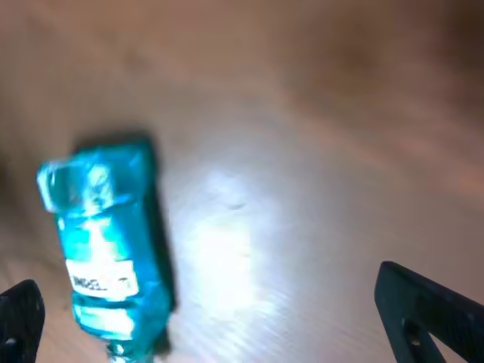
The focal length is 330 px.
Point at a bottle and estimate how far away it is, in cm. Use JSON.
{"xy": [106, 251], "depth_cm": 21.4}
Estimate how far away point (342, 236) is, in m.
0.184
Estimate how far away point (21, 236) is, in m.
0.288
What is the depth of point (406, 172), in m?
0.165
